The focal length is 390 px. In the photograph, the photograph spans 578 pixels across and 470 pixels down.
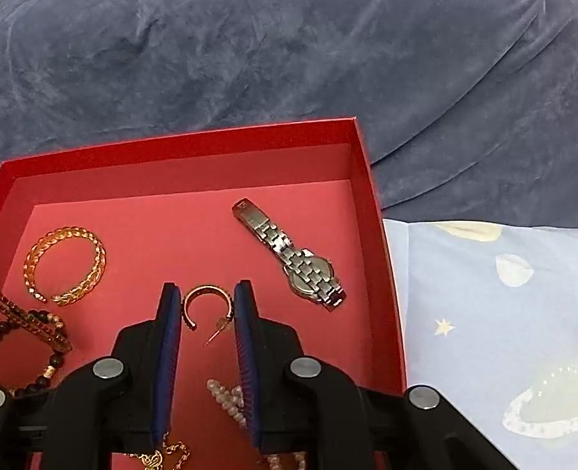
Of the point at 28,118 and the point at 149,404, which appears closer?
the point at 149,404

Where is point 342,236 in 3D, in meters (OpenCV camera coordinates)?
(0.031, 0.001, 0.223)

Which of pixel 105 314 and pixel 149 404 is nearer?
pixel 149 404

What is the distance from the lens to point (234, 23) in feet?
1.792

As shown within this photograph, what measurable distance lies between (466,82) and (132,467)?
24.99 inches

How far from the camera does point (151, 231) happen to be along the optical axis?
0.234 m

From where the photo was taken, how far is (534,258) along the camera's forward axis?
0.652 feet

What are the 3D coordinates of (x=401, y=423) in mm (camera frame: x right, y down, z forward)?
(25, 40, 74)

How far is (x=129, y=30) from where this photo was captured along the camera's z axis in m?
0.567

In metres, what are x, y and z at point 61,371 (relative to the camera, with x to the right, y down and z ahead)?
(-0.122, 0.081, 0.183)

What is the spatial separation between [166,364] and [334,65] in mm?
575

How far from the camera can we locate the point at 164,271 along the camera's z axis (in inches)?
8.60

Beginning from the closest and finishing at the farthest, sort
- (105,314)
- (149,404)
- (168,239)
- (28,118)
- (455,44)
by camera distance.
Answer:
(149,404), (105,314), (168,239), (455,44), (28,118)

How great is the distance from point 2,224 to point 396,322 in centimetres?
25.0

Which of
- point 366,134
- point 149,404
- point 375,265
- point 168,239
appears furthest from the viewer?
point 366,134

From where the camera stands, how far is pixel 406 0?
0.488m

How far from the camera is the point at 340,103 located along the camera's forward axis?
1.995 ft

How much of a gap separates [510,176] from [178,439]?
66.0 cm

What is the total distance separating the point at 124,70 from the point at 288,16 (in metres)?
0.320

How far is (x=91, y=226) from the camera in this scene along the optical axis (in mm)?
239

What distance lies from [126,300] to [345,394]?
0.168 m

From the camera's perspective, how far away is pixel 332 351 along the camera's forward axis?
0.188m
